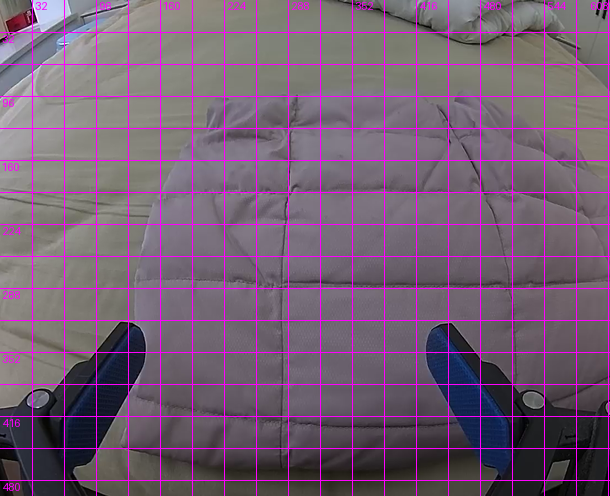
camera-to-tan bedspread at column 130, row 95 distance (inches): 19.3
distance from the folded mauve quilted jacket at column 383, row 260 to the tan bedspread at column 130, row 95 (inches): 20.8
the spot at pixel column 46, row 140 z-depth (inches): 16.5
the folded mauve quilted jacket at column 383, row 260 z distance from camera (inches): 7.8
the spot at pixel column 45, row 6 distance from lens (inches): 47.5
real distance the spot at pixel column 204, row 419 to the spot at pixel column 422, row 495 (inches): 6.1
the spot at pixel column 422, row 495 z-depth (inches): 6.9
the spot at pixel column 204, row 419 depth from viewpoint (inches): 6.4
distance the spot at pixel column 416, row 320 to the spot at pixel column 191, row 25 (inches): 35.8
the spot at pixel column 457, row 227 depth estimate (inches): 8.1
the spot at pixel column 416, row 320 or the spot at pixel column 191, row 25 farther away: spot at pixel column 191, row 25
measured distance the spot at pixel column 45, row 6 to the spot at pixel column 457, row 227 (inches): 96.0
